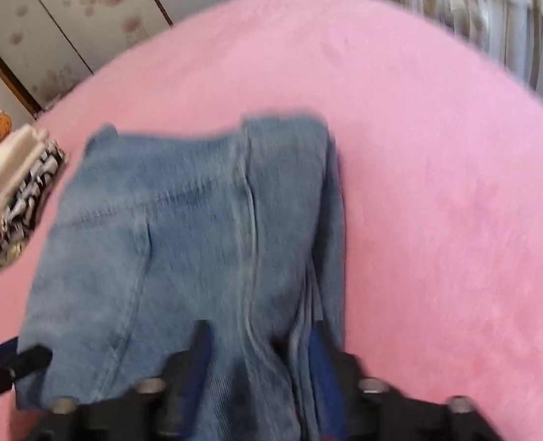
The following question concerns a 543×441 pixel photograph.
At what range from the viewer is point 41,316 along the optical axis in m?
0.19

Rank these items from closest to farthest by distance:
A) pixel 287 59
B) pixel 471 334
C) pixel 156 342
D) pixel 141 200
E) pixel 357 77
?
pixel 471 334
pixel 156 342
pixel 141 200
pixel 357 77
pixel 287 59

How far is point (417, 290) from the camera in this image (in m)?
0.15

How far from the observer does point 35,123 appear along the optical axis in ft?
4.24

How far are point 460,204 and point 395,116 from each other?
4.08 inches

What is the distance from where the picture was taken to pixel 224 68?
435 mm

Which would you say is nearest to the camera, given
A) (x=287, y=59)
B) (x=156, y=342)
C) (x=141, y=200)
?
(x=156, y=342)

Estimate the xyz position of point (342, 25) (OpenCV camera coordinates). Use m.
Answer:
(0.114, -0.316, 0.399)

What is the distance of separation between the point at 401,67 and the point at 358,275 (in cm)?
24.6

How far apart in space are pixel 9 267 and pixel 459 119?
2.085 ft

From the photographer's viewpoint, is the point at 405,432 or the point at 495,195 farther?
the point at 495,195

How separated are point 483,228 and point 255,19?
68.7 cm

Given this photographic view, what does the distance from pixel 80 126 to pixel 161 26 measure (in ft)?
4.79

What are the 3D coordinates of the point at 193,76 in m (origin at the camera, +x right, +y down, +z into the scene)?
(-0.132, -0.255, 0.473)

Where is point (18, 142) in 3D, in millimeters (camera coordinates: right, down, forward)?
(-485, -169, 416)

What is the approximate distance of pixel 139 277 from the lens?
192 millimetres

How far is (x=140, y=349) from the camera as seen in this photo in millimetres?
158

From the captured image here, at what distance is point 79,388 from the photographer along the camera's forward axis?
0.15 meters

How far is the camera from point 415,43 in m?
0.30

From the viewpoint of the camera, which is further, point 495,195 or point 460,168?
point 460,168

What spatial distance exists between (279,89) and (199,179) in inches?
6.70

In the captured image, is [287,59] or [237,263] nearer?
[237,263]

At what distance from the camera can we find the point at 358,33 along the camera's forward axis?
0.36 m
